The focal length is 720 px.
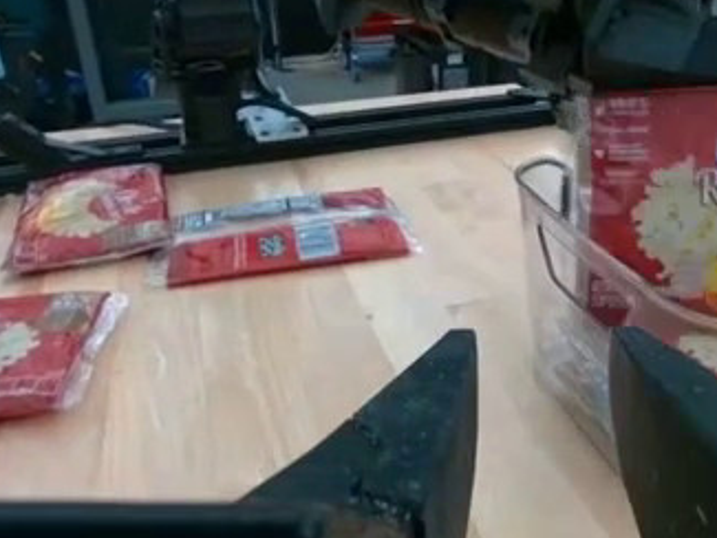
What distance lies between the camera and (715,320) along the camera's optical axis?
0.831ft

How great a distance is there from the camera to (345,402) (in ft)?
1.177

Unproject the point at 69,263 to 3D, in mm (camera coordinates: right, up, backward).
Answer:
(-188, 5, -507)

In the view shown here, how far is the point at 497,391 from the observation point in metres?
0.353

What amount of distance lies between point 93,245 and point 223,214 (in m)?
0.088

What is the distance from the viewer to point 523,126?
72.3 centimetres

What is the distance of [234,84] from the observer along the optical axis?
0.663m

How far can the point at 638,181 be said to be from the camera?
0.271m

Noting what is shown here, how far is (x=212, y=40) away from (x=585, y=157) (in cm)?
43.7

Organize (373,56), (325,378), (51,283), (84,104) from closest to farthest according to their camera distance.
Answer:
(325,378), (51,283), (84,104), (373,56)

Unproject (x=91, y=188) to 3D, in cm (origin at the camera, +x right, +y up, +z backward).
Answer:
(-20.6, 6.4, -59.4)

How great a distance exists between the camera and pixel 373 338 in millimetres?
405

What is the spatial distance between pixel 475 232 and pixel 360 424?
0.452m

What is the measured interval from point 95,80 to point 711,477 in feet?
9.211

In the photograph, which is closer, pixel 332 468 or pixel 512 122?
pixel 332 468

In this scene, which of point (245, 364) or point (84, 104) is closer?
point (245, 364)

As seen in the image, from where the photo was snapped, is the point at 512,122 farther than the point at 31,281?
Yes

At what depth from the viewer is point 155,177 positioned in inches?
24.08

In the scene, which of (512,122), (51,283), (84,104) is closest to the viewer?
(51,283)

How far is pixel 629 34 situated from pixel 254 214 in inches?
13.05

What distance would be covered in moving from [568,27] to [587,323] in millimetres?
119

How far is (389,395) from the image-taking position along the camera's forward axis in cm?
8.1

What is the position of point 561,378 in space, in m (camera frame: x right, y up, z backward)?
(0.097, -0.052, -0.330)
